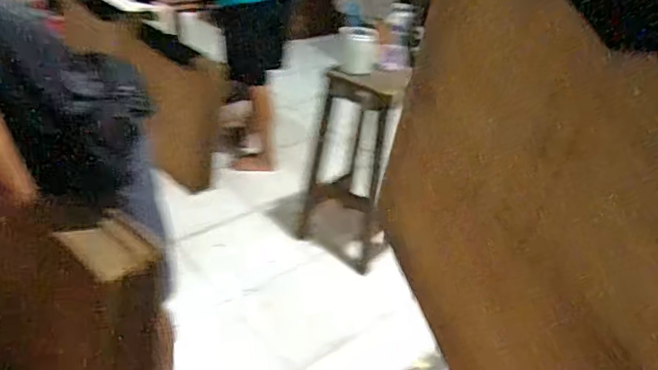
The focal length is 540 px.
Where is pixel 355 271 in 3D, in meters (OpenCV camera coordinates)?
(0.097, 0.316, 1.984)

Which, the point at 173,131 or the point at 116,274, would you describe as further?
the point at 173,131

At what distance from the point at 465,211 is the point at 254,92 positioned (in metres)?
2.104

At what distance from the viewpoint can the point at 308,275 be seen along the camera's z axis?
1.905 metres

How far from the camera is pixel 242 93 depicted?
2552 millimetres

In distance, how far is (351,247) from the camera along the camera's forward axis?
214.0cm

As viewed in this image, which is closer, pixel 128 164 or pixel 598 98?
pixel 598 98

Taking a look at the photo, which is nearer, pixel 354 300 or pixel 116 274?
pixel 116 274

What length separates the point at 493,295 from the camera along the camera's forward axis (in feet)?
1.767

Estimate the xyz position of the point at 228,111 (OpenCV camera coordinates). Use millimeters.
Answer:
(-472, -345, 2565)

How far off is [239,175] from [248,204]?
0.150 meters

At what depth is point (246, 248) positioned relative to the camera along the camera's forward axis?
7.495ft

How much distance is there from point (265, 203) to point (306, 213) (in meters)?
0.349

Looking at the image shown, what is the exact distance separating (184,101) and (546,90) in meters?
2.269

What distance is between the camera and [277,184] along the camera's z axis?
2.589 metres

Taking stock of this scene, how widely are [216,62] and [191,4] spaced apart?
10.63 inches

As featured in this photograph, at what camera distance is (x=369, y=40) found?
1.855 metres

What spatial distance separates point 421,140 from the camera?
2.076 feet

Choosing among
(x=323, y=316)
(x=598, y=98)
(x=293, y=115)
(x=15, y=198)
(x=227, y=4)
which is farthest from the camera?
(x=293, y=115)

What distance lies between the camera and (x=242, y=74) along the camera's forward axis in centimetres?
253.0

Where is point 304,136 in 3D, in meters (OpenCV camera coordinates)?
(-0.117, -0.229, 2.589)

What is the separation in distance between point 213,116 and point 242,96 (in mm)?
165

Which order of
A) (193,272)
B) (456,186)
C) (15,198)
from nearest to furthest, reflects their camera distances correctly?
(456,186) < (15,198) < (193,272)
